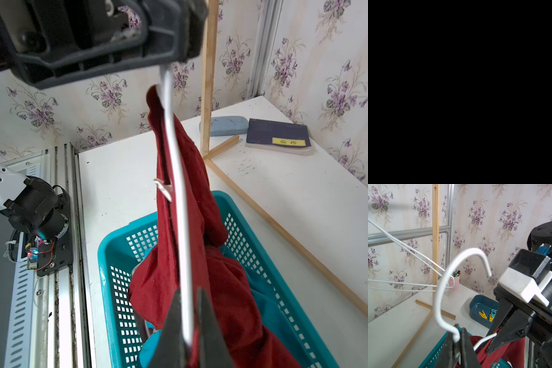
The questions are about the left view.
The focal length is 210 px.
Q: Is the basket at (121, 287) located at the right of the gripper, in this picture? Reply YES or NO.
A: NO
